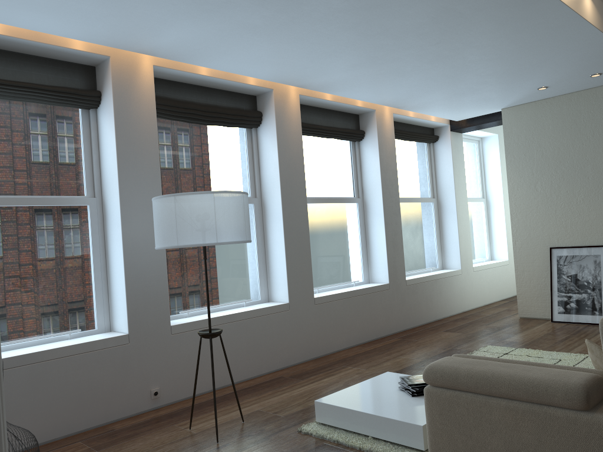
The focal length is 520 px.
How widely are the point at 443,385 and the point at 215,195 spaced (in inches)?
75.0

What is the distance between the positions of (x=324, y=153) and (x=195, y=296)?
2.63m

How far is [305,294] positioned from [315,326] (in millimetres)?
404

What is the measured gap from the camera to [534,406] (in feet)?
7.23

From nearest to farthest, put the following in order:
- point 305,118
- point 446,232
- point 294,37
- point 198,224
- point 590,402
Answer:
point 590,402 < point 198,224 < point 294,37 < point 305,118 < point 446,232

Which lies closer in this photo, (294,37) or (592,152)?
(294,37)

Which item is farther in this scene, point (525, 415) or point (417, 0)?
point (417, 0)

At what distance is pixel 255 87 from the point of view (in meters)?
5.57

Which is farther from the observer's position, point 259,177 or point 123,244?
point 259,177

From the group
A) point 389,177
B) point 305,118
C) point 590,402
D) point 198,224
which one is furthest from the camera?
point 389,177

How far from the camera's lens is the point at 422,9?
3895mm

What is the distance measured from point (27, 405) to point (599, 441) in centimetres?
360

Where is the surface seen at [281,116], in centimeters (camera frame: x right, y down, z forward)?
(-22, -121, 574)

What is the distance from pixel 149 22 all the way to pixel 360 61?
2.05 meters

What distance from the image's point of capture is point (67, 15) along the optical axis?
3566 millimetres

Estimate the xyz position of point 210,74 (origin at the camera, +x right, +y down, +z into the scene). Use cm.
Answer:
(-89, -148, 510)

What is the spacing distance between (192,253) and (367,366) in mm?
2107

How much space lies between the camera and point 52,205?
4.28 meters

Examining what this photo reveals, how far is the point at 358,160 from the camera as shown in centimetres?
717

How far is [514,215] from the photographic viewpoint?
7407 millimetres

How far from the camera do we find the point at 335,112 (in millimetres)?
6844

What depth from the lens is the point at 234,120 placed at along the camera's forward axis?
557 centimetres

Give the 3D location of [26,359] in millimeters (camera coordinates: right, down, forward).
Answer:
(-1986, 966, 3767)
